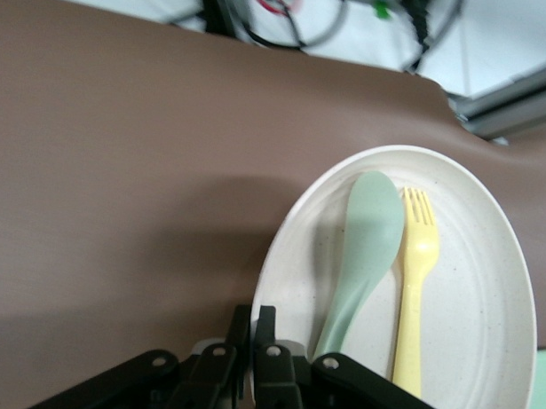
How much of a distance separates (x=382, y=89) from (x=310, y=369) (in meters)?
0.288

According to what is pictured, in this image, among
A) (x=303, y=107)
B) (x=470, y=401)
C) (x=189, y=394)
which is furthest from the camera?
(x=303, y=107)

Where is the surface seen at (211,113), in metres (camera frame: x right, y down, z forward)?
(-0.047, -0.069, 0.263)

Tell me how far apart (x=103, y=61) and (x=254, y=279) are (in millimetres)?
187

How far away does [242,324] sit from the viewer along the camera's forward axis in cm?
14.1

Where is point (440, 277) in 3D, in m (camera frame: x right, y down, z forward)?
(0.098, 0.043, 0.199)

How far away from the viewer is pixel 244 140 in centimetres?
26.9

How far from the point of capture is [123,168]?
23.4cm

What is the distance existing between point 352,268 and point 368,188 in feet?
0.139

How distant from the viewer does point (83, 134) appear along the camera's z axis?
22.7cm

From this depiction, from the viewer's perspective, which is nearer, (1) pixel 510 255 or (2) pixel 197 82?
(1) pixel 510 255

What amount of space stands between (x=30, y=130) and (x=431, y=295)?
26.4 cm

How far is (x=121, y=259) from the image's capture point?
0.737 ft

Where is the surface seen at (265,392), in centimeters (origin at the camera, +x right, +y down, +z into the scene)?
(-0.2, 4.9, 8.9)

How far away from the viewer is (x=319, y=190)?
0.556 feet

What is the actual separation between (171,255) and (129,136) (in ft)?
0.288

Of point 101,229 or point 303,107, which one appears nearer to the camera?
point 101,229

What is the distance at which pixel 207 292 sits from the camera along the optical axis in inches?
9.52

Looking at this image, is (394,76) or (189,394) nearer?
(189,394)

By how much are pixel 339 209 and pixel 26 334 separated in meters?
0.195

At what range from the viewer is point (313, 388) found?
10.8cm

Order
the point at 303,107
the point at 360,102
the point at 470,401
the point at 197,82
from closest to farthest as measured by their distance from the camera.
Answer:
1. the point at 470,401
2. the point at 197,82
3. the point at 303,107
4. the point at 360,102

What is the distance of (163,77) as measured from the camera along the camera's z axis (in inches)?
9.96
